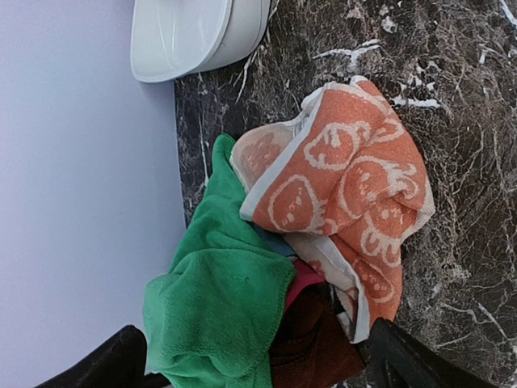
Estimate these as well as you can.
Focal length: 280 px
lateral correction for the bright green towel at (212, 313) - Left.
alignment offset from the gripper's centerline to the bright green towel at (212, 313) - 0.031 m to the left and 0.067 m down.
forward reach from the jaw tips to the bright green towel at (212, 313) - 0.074 m.
